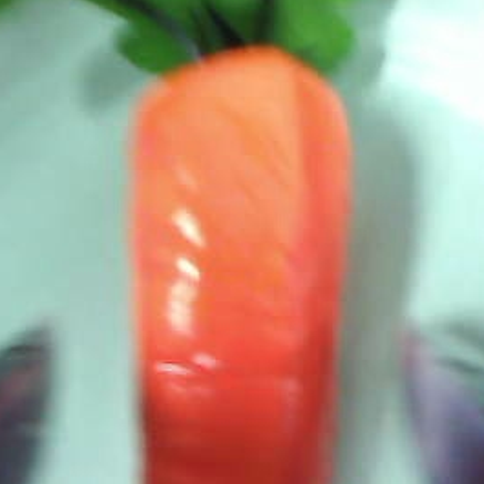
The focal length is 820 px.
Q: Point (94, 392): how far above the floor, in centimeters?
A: It's 0.0cm up.
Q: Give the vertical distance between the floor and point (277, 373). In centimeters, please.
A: Its height is 3.4cm.
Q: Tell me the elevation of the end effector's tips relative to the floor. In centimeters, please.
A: The tips are 2.4cm up.
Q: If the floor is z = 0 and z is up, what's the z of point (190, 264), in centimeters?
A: It's 3.8cm up.
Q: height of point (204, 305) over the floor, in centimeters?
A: Its height is 3.7cm.
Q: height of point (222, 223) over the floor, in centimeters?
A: Its height is 3.9cm.
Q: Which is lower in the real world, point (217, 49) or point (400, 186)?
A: It's point (400, 186).
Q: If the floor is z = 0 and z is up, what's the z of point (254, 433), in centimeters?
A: Its height is 3.4cm.
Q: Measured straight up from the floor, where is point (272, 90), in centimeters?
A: It's 4.2cm up.
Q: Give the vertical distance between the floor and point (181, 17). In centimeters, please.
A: It's 4.1cm up.
